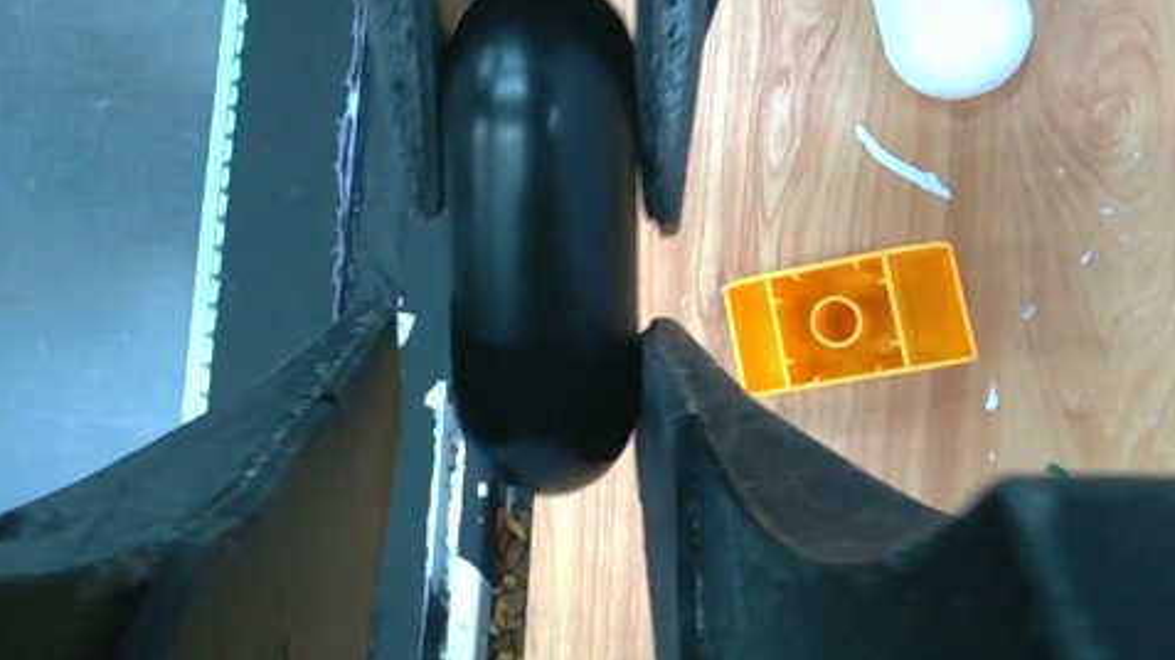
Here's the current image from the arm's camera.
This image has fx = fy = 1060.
Is the glossy black oval pod seen at (540, 124) nearer the camera than the orange block seen at (846, 321), or is it the reverse? Reply in plain English.
Checking the glossy black oval pod seen at (540, 124) against the orange block seen at (846, 321), the one with less depth is the glossy black oval pod.
the orange block seen at (846, 321), width
Round it. Reply in plain English.
In reality, the orange block seen at (846, 321) is 3 cm wide.
Next: overall length of the orange block seen at (846, 321). Round it. Reply in plain English.
The estimate for the length of the orange block seen at (846, 321) is 6 cm.
